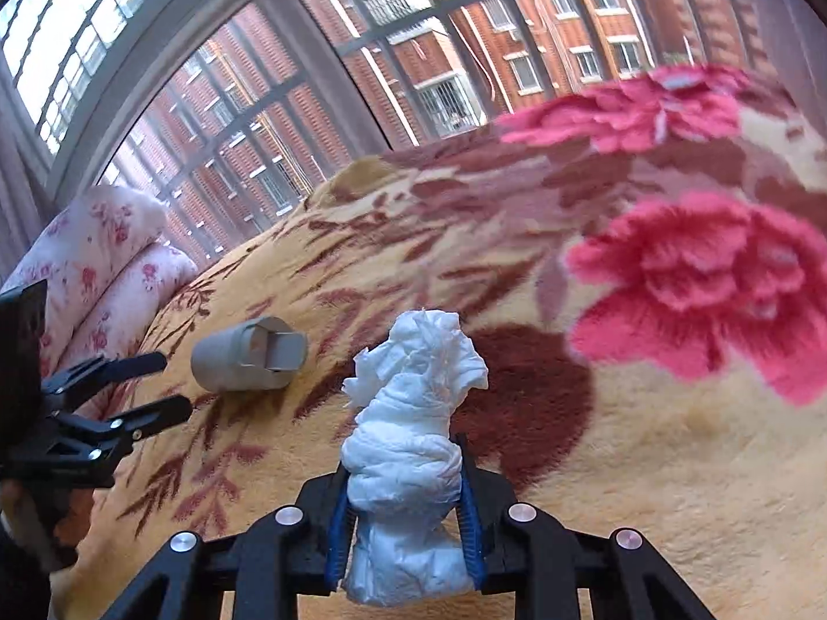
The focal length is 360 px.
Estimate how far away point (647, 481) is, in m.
0.10
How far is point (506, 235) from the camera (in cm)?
23.9
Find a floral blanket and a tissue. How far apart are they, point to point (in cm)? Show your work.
Floral blanket: pixel (651, 253), depth ≈ 16.5 cm
Tissue: pixel (402, 460), depth ≈ 9.3 cm
Gap in the image plane ≈ 16.7 cm
Depth gap = 16.5 - 9.3 = 7.2 cm
Total distance = sqrt(gap in the image plane^2 + depth gap^2) = sqrt(16.7^2 + 7.2^2) = 18.2 cm
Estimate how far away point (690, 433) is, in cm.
10.5
